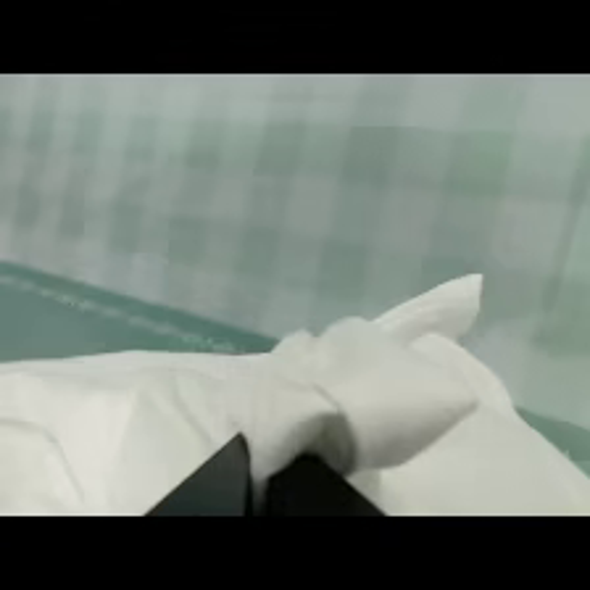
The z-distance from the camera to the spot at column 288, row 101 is 47.3 cm.
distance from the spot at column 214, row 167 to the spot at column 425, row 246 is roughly 20.0 cm
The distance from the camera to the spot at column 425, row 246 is 40.4 cm.
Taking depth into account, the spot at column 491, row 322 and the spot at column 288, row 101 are 23.3 cm apart.
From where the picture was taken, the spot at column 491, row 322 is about 37.6 cm away.
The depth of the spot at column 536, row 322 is 36.2 cm.
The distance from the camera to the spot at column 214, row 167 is 51.1 cm.
